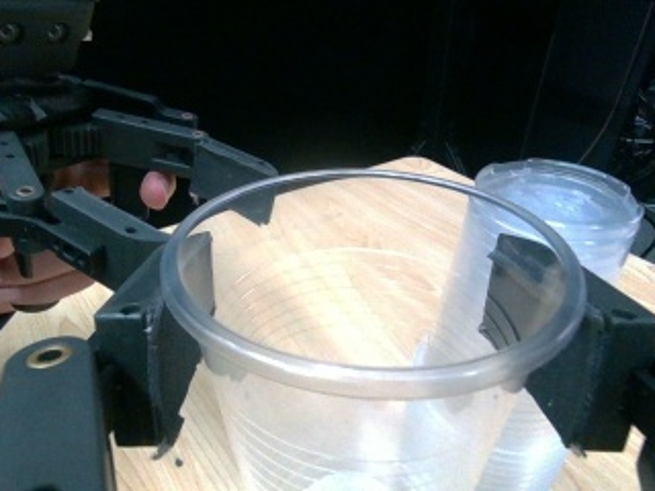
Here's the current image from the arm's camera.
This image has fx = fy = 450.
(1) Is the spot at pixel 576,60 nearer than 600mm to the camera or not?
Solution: nope
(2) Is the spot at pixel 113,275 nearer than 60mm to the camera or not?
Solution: nope
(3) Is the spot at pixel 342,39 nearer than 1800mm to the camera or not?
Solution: yep
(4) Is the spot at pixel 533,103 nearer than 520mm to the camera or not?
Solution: nope
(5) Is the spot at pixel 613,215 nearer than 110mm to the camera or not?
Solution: nope
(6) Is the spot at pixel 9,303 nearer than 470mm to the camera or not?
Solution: yep
